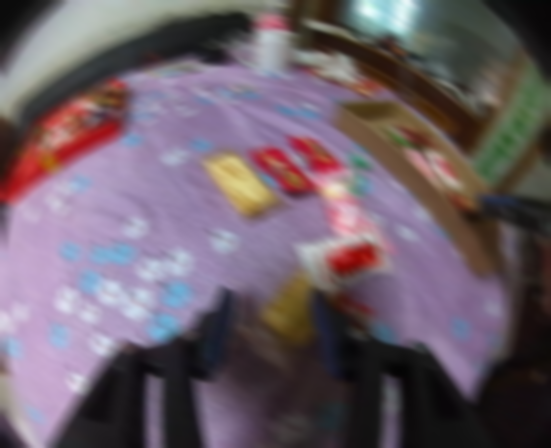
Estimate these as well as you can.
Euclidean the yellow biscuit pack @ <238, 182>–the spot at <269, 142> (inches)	3.2
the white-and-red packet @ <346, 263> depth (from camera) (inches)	5.7
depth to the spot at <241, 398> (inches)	4.3
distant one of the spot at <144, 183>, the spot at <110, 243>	spot at <144, 183>
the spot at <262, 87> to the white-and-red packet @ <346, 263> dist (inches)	13.2
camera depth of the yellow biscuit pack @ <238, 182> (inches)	7.1
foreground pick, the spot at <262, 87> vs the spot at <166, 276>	spot at <166, 276>
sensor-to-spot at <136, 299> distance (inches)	5.1
